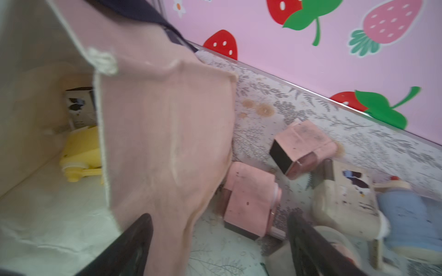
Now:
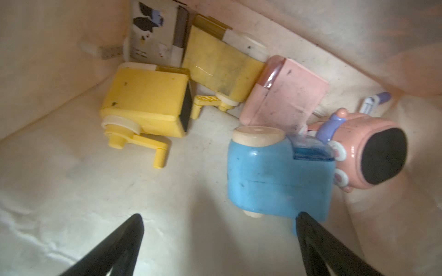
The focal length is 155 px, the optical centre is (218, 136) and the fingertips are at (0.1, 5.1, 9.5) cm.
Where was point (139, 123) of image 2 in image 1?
[85, 162]
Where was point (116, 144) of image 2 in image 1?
[73, 178]
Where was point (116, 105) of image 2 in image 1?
[67, 156]
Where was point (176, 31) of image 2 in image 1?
[93, 103]
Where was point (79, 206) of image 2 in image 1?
[54, 220]
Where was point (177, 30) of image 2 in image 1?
[93, 103]
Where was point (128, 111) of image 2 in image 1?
[74, 156]
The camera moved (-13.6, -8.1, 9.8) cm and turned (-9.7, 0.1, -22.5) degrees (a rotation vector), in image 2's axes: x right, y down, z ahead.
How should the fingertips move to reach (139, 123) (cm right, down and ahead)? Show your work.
Match in image 1: (85, 162)
Lens distortion: small
With the camera's turn undone = (85, 162) rotated by (9.7, -0.1, 22.5) degrees = (88, 83)
Parallax in x = 88 - 139 = -51 px
Pixels from centre = 88 - 218 = -130 px
Depth = (focal length × move right - pixels from centre × move ahead) / parallax = (155 × (-13.6) - (-130) × 9.8) / (-51) = (-2108 - (-1274)) / (-51) = -834 / (-51) = 16.4 cm
Right of the camera ≈ -8.4 cm
Down from the camera ≈ -1.2 cm
Offset = (right, down, depth) - fingertips = (-8.4, -1.2, 16.4) - (0.1, 5.1, 9.5) = (-8.5, -6.3, 6.9) cm
Between the fingers? no
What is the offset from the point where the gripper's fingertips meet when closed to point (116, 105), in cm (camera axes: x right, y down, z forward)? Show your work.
Match in image 1: (67, 156)
Lens distortion: small
With the camera's turn undone = (67, 156) rotated by (9.7, -0.1, 22.5) degrees = (72, 69)
Parallax in x = 72 - 116 = -44 px
Pixels from centre = 72 - 218 = -146 px
Depth = (focal length × move right - pixels from centre × move ahead) / parallax = (155 × (-13.6) - (-146) × 9.8) / (-44) = (-2108 - (-1430.8)) / (-44) = -677.2 / (-44) = 15.4 cm
Right of the camera ≈ -10.1 cm
Down from the camera ≈ -2.8 cm
Offset = (right, down, depth) - fingertips = (-10.1, -2.8, 15.4) - (0.1, 5.1, 9.5) = (-10.2, -7.9, 5.9) cm
Between the fingers? no
